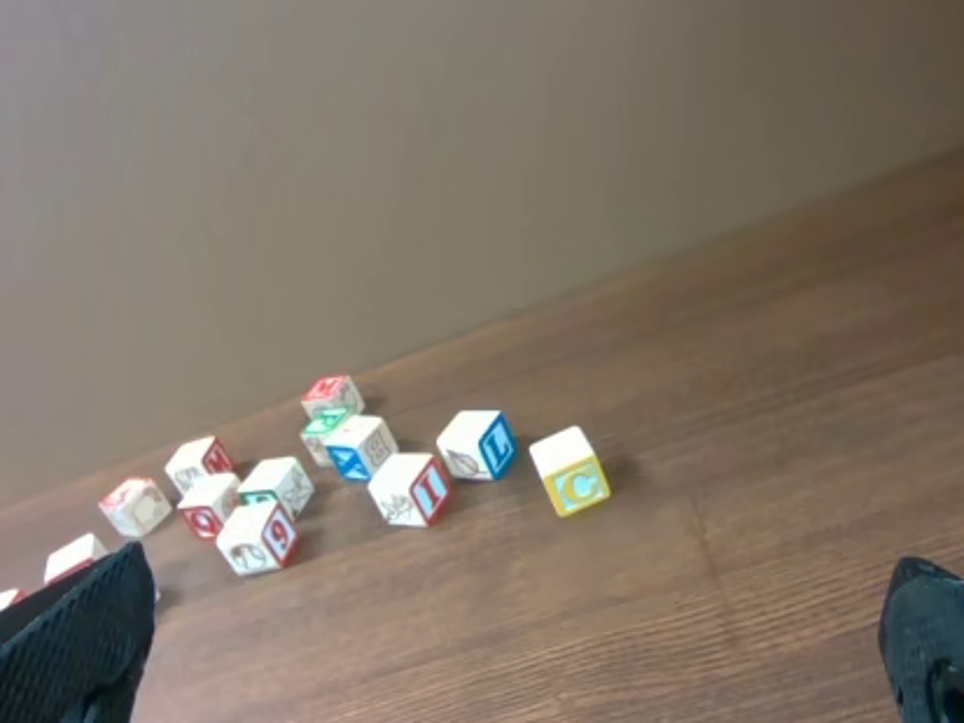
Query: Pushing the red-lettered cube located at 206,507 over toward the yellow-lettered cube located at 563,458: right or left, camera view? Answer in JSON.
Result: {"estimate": "right"}
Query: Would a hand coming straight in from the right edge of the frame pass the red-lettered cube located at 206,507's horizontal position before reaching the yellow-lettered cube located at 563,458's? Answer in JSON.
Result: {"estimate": "no"}
